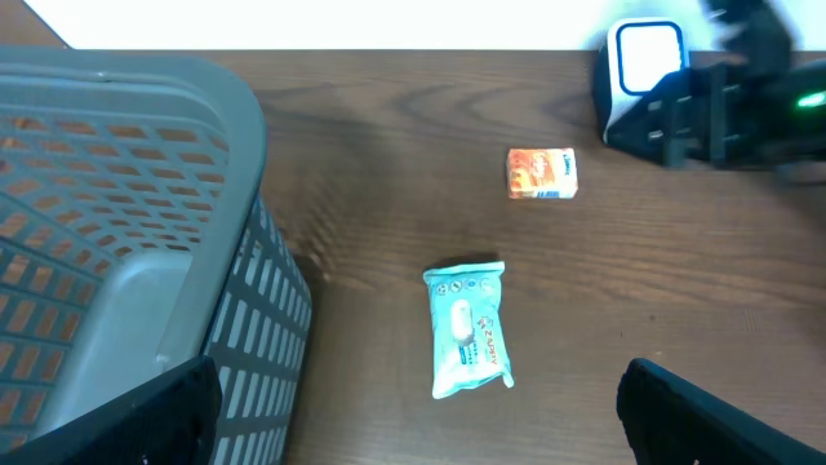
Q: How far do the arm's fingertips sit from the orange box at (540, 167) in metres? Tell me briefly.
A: My estimate: 0.421 m.
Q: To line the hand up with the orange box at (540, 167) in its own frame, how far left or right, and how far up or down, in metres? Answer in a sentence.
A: It's 0.141 m to the right and 0.069 m down in the gripper's frame.
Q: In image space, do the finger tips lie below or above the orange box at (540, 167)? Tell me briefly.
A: The finger tips appear below the orange box at (540, 167) in the picture.
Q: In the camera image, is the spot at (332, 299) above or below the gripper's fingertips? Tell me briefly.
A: In the camera image, the spot at (332, 299) is above the gripper's fingertips.
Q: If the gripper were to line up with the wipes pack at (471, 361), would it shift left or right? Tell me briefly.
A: Right.
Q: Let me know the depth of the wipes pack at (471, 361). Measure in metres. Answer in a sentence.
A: It's roughly 0.392 m from the lens.
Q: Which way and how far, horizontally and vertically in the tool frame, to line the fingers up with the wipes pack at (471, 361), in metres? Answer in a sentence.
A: To center the wipes pack at (471, 361) on the tool axis, the gripper moves 0.053 m to the right and 0.207 m down.
